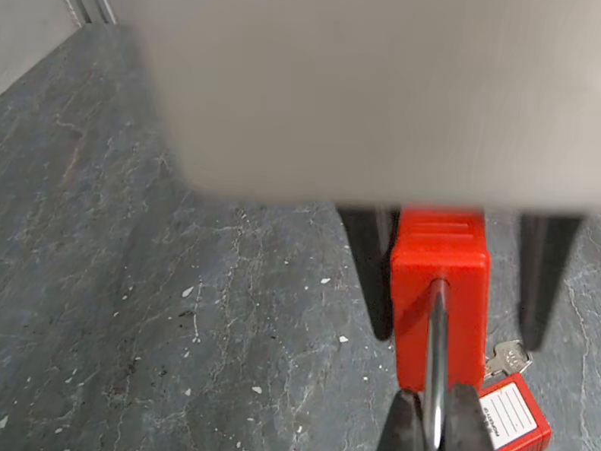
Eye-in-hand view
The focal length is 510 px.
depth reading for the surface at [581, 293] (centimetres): 35.6
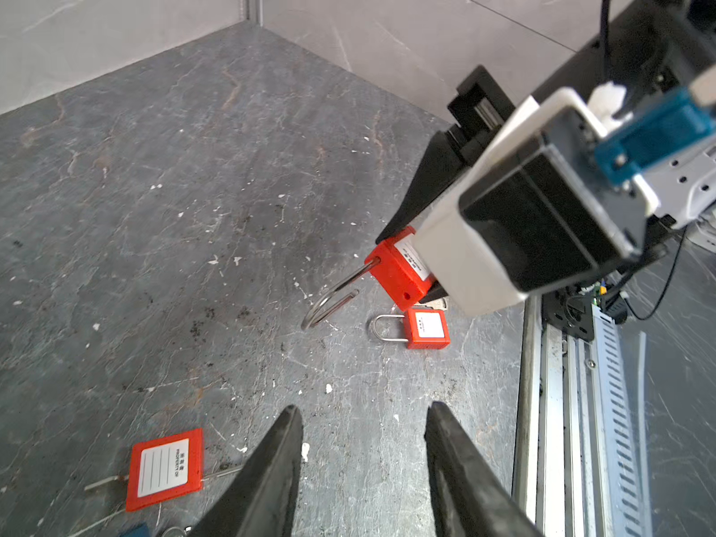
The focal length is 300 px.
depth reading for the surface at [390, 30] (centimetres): 61.7
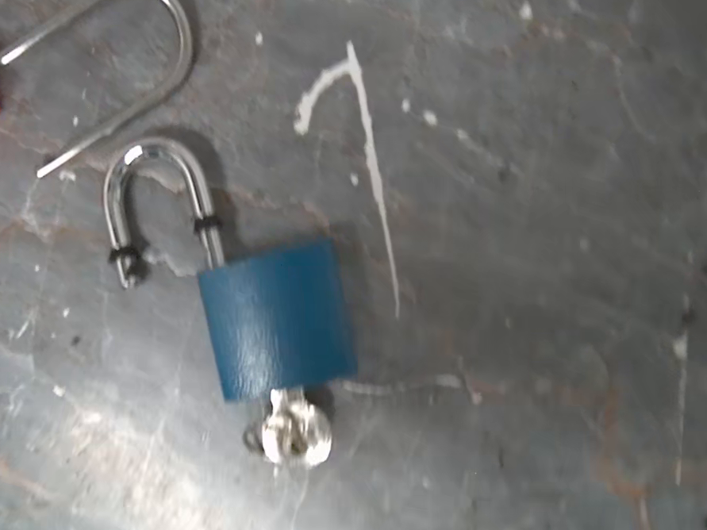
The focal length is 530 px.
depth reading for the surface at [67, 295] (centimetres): 14.9
